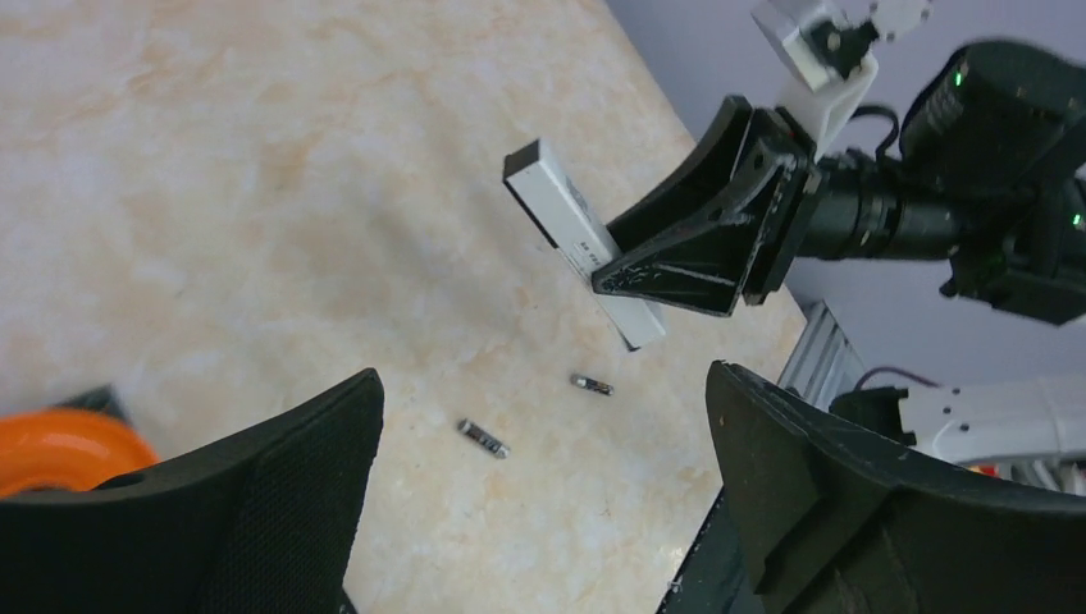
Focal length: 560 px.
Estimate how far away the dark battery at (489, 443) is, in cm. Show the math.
Physical span ≈ 4.4 cm
Edge pixels: (459, 422), (506, 455)
Span in the image = √((506 - 459)² + (455 - 422)²) = 57 px
Distance from the camera = focal length · physical span / span in the image = 560 · 4.4 / 57 = 43.2 cm
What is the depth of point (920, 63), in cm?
63.4
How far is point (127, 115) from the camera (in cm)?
33.5
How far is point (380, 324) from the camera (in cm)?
39.2
